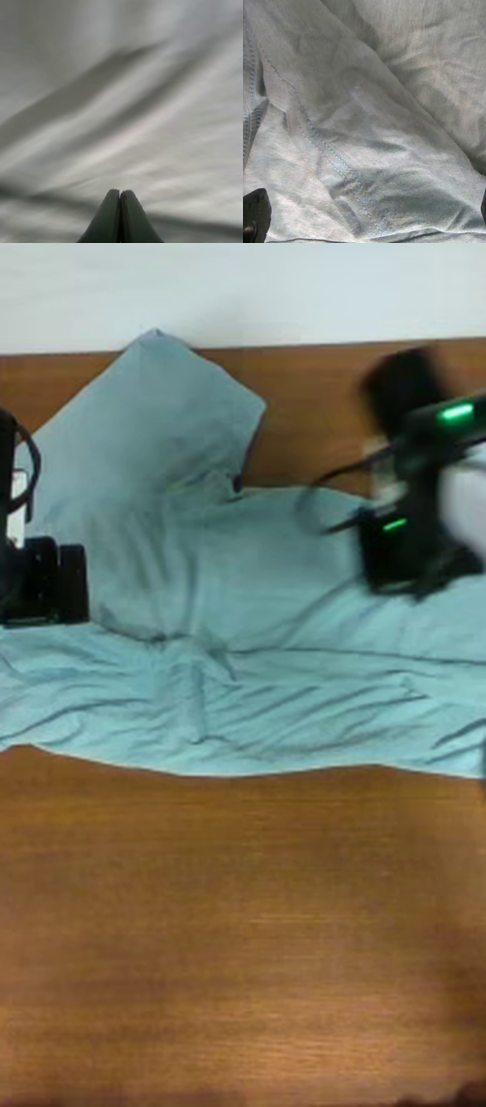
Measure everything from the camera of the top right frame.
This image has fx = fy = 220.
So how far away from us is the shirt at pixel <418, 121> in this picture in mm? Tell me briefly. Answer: It's about 128 millimetres away.
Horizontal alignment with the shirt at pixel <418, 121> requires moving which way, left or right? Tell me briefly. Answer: right
